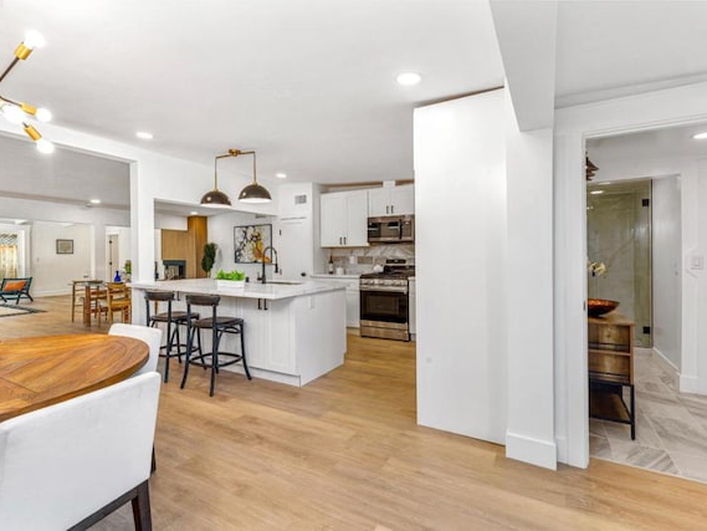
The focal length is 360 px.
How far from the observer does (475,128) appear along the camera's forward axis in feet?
8.44

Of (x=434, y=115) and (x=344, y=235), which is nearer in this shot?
(x=434, y=115)

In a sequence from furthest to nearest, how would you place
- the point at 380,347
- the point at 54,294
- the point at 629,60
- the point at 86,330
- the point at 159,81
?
the point at 54,294 > the point at 86,330 > the point at 380,347 > the point at 159,81 > the point at 629,60

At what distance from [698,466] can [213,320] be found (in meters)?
3.75

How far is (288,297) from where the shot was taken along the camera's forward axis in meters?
3.51

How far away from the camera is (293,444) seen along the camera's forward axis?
2.48 m

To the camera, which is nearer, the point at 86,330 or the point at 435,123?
the point at 435,123

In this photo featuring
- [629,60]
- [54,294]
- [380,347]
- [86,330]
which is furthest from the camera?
[54,294]

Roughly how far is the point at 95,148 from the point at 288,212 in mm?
3219

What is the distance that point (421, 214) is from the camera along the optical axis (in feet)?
9.19

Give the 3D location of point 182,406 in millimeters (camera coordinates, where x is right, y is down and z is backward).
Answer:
(-1487, 1216, -3096)

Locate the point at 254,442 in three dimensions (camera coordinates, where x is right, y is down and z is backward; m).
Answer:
(-0.69, 1.23, -2.50)

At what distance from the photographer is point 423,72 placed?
241cm

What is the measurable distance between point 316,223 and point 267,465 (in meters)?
4.65

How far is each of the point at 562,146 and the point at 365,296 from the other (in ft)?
12.4

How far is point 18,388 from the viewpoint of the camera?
4.39 feet

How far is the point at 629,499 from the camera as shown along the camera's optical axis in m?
1.97

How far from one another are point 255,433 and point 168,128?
2847 millimetres

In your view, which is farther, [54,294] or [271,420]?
[54,294]

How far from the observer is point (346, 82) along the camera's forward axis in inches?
100

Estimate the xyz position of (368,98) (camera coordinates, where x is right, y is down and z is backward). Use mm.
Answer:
(113, -1296, -2834)

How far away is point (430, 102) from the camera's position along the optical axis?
114 inches

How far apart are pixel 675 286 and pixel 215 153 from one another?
532 cm
